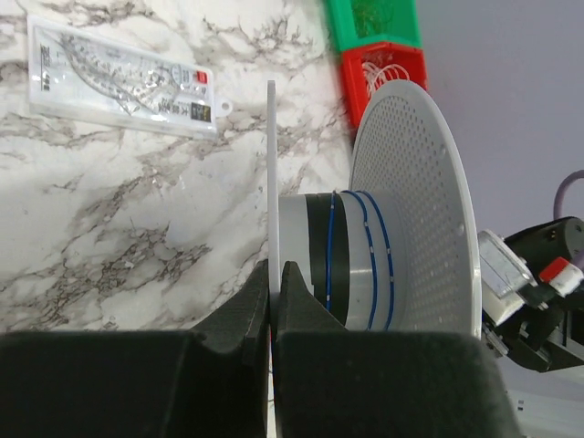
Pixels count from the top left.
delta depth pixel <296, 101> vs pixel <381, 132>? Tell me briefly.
Around 31.6 cm, I think.
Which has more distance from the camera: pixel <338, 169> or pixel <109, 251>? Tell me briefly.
Probably pixel <338, 169>.
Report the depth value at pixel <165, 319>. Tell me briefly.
36.0 cm or so.
